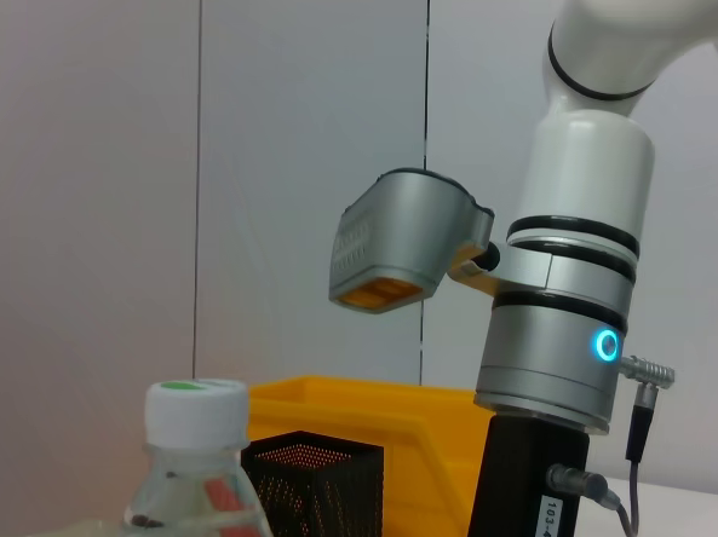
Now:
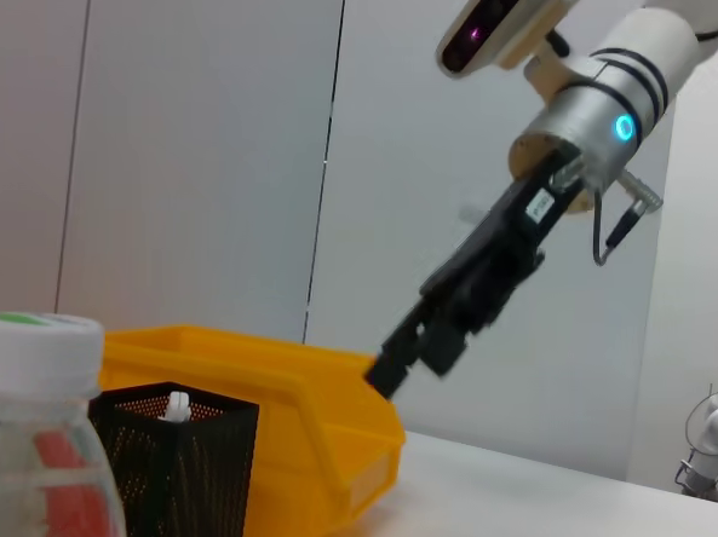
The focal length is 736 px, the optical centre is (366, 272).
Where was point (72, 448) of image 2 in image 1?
[232, 492]
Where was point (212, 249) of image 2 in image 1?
[326, 302]
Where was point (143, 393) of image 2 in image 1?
[278, 443]
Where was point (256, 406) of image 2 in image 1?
[380, 449]
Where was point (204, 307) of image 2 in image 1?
[323, 358]
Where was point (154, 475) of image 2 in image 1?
[295, 518]
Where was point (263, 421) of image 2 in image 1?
[388, 463]
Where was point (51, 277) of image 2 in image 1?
[188, 342]
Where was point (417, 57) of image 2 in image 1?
[503, 97]
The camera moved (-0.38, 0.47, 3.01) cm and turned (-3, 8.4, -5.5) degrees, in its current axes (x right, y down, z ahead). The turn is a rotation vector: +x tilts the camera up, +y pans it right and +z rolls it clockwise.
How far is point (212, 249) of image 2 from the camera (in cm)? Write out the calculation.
Same point in image 1: (326, 302)
Lens distortion: small
Corrected for the turn = (326, 302) rotated by (3, -8.4, 5.5) degrees = (215, 254)
Disparity in y = 254 - 249 = 5 px, too small to triangulate
Depth ~ 74.6 cm
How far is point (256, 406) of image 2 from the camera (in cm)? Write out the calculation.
Same point in image 1: (380, 449)
Lens distortion: small
Corrected for the turn = (380, 449) rotated by (3, -8.4, 5.5) degrees = (257, 406)
Disparity in x = 257 - 256 = 1 px, too small to triangulate
Depth ~ 42.9 cm
